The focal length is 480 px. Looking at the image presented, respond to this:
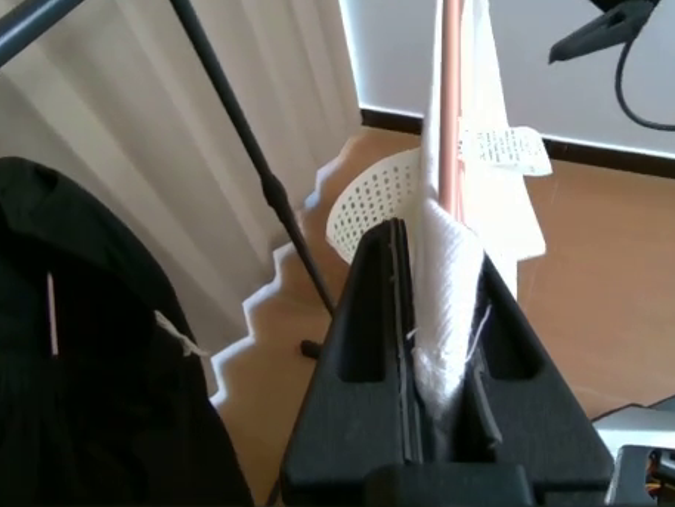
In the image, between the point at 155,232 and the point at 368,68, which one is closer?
the point at 155,232

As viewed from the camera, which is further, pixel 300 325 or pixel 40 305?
pixel 300 325

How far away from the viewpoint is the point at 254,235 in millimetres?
1348

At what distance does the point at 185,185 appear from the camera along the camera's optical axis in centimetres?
105.2

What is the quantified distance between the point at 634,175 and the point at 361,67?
935 mm

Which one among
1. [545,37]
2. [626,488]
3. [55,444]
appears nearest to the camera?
[55,444]

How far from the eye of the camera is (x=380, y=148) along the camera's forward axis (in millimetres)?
1706

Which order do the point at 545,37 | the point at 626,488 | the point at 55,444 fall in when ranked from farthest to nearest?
the point at 545,37 > the point at 626,488 > the point at 55,444

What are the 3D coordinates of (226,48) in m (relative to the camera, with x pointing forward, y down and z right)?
(1.026, -0.431, -0.229)

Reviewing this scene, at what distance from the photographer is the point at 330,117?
1550 millimetres

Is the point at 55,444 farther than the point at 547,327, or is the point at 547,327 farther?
the point at 547,327

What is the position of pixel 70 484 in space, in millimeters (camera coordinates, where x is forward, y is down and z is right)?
(348, 162, -186)

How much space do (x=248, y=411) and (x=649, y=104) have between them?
4.519 ft

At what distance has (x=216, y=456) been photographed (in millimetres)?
547

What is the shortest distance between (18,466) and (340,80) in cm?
140.6

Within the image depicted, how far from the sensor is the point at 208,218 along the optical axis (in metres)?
1.168

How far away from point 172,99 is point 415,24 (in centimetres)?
77.8

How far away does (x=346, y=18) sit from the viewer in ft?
4.725

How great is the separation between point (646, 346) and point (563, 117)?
0.691 metres

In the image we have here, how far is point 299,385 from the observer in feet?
4.438

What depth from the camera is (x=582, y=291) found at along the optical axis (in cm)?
125.2

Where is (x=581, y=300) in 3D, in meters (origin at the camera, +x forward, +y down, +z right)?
(1.240, 0.129, 0.665)

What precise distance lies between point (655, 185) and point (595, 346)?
1.880 feet
